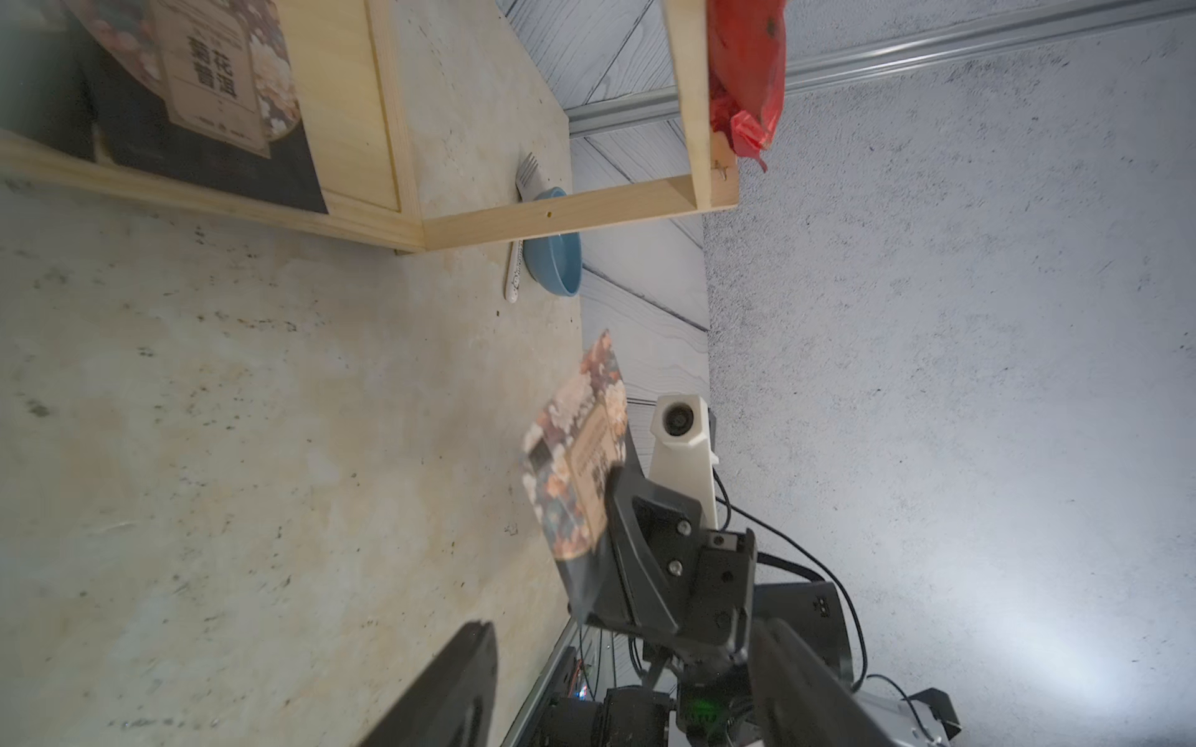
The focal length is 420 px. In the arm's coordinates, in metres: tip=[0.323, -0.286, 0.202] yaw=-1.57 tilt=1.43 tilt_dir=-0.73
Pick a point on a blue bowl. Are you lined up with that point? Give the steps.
Blue bowl: pixel (550, 253)
Spot straight below the gripper: (38, 616)
Gap right in the picture ≈ 0.252 m
Gap up in the picture ≈ 0.313 m
Picture right, in the arm's axes = (cos(yaw), sin(yaw)) = (cos(-1.57), sin(-1.57)) = (0.001, -1.000)
Picture up, in the arm's axes = (-sin(yaw), cos(yaw)) = (1.000, 0.001)
Move = gap right · picture right + gap up · picture up = 0.252 · (0.001, -1.000) + 0.313 · (1.000, 0.001) = (0.313, -0.252) m
Goal = tip + move = (0.323, -0.286) + (0.313, -0.252) = (0.636, -0.538) m
Length of the move = √(0.313² + (-0.252)²) = 0.402 m
Lined up (within 0.02 m)? 0.402 ≥ 0.02, so no
